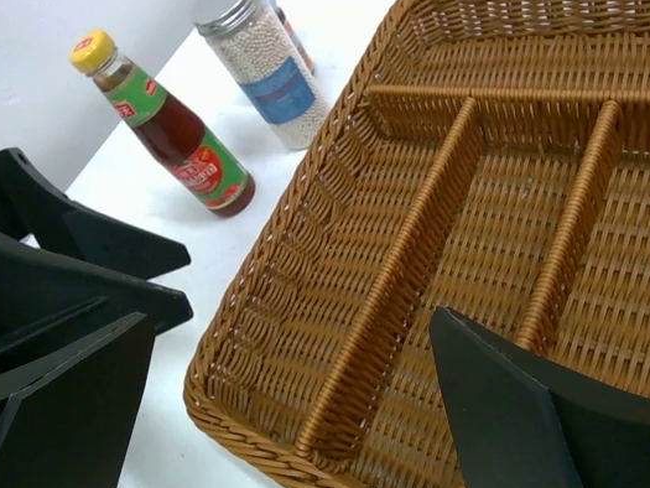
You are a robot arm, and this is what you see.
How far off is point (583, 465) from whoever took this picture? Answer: 2.6 inches.
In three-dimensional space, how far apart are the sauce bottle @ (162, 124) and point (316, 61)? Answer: 8.9 inches.
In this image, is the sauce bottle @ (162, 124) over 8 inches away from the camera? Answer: Yep.
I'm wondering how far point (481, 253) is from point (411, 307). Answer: 2.3 inches.
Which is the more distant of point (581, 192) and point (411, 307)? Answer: Point (411, 307).
